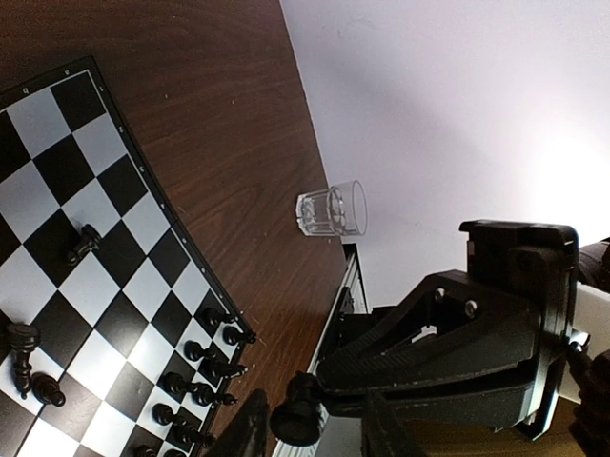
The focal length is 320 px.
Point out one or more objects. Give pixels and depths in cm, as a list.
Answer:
- rounded black knob [295,417]: 8.9 cm

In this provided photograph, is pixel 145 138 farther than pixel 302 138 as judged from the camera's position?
No

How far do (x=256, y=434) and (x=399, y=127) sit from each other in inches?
23.74

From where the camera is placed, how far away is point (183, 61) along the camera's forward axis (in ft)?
0.84

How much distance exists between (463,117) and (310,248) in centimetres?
38.1

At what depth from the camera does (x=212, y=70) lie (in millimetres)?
297

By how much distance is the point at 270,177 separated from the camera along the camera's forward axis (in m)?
0.41

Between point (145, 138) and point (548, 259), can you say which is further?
point (145, 138)

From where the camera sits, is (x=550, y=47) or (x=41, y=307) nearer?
(x=41, y=307)

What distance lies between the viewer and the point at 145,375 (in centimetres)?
18.2

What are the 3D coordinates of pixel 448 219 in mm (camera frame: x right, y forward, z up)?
(285, 640, 39)

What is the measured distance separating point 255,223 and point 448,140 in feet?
1.38

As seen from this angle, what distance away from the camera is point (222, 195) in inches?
12.19

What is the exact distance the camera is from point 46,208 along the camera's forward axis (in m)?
0.13

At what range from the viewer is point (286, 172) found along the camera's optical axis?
453 millimetres

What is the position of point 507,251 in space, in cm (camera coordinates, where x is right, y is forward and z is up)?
(8.0, 11.6, -0.6)

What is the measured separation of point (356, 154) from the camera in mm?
632

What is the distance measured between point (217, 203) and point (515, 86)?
561 mm
